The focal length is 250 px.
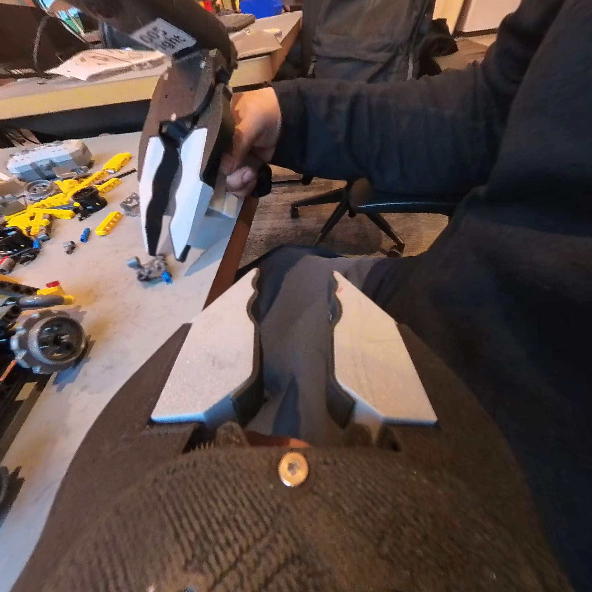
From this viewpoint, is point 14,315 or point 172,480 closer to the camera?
point 172,480

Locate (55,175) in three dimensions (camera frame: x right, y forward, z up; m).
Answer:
(-0.387, 0.399, 0.193)

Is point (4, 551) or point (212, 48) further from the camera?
point (212, 48)

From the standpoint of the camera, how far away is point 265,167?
28.6cm

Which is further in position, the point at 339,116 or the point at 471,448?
the point at 339,116

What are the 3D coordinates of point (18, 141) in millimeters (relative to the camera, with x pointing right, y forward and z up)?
(-2033, 1817, 1133)

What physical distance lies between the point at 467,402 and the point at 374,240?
49.54 inches

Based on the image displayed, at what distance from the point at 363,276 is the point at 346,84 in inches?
8.06

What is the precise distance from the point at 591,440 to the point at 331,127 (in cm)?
30.3

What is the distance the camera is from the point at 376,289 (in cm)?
26.4

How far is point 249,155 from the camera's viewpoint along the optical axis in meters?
0.259

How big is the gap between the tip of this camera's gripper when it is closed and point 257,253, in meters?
1.172

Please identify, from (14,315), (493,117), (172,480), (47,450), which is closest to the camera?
(172,480)

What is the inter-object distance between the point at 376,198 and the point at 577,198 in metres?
0.231

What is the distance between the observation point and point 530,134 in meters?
0.145

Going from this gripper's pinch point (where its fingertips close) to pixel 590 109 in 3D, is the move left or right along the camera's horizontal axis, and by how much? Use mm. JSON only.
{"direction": "right", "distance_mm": 143}

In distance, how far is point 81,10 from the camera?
0.506ft

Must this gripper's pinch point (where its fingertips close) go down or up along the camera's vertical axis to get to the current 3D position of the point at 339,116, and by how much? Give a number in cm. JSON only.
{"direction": "up", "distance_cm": 17.6}

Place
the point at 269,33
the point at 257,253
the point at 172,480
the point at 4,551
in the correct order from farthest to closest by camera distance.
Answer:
the point at 257,253 → the point at 269,33 → the point at 4,551 → the point at 172,480

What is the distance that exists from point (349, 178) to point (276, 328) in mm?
225

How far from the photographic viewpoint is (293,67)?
0.910 meters

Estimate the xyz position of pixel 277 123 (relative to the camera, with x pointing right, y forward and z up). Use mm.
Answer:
(-19, 253, 176)

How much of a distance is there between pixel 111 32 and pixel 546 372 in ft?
3.400

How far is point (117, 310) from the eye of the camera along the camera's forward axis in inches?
7.75

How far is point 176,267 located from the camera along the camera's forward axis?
0.731 ft

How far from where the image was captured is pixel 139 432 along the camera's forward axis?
0.196 ft

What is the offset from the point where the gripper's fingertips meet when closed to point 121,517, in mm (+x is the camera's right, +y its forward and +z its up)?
(-30, -109, -54)
